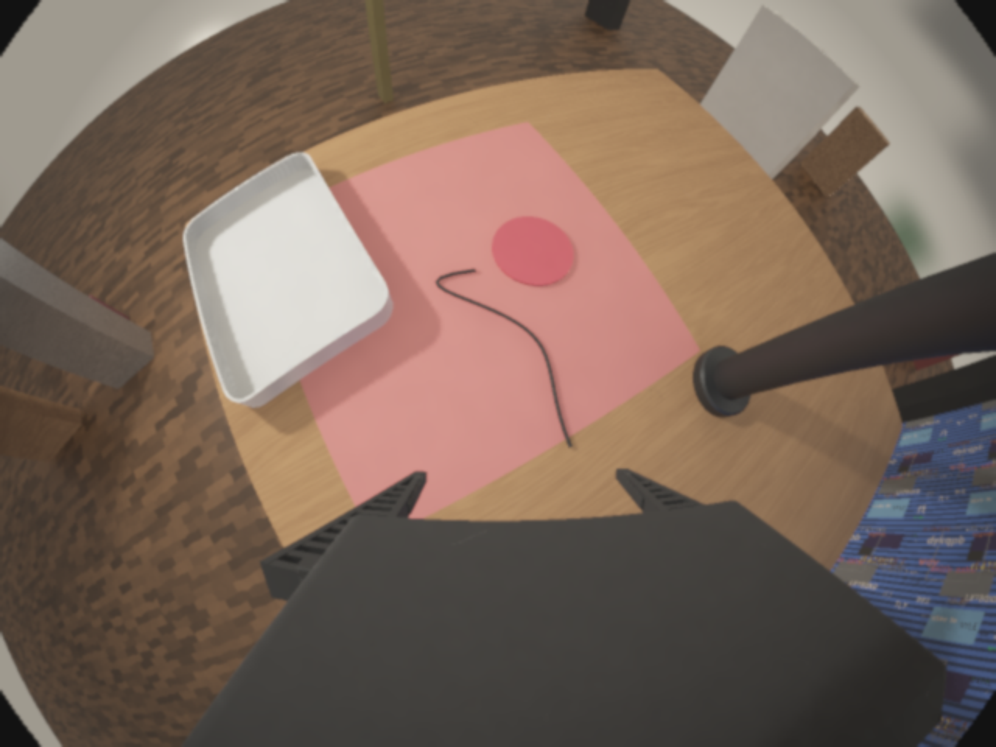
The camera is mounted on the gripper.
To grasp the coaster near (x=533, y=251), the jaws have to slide right.
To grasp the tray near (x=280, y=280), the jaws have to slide left.
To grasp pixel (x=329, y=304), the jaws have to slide left.
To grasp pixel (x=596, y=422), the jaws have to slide right.
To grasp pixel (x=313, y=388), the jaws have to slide left.
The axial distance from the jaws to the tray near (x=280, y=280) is 25 centimetres.
